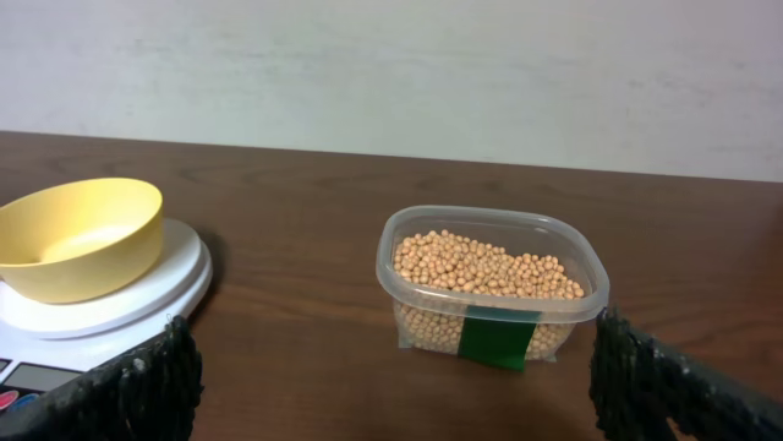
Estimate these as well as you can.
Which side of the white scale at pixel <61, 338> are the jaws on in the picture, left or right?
Right

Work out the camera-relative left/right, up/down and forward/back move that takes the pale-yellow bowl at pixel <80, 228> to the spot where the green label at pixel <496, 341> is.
Right 33.2 cm / down 7.6 cm / back 5.8 cm

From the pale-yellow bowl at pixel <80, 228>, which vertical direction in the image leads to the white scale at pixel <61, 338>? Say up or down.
Down

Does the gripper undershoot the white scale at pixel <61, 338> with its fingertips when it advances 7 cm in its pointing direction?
Yes

